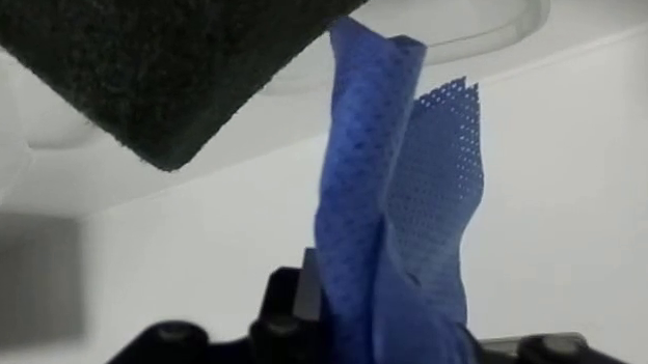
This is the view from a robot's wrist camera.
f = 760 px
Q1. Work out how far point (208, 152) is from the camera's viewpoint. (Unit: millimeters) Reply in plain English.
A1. Relative to the camera, point (208, 152) sits at a depth of 637 mm.

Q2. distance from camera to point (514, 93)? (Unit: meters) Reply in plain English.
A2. The distance from the camera to point (514, 93) is 0.519 m.

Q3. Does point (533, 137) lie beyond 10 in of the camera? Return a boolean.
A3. True

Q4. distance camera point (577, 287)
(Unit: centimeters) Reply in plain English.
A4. The camera is separated from point (577, 287) by 47.9 cm.

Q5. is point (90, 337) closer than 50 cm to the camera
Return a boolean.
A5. False

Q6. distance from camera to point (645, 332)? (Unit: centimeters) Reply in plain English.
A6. Point (645, 332) appears at a camera distance of 45.3 cm.

